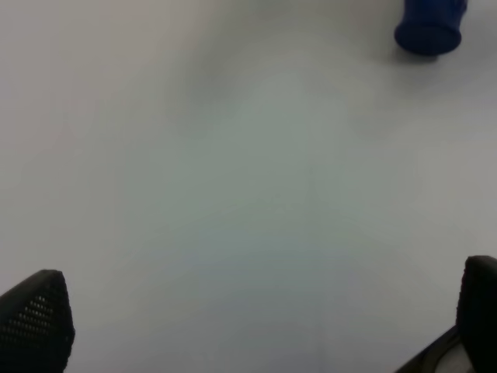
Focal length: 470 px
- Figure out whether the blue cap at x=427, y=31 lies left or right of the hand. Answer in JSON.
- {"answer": "right"}
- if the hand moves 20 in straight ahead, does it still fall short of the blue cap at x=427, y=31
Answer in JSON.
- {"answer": false}
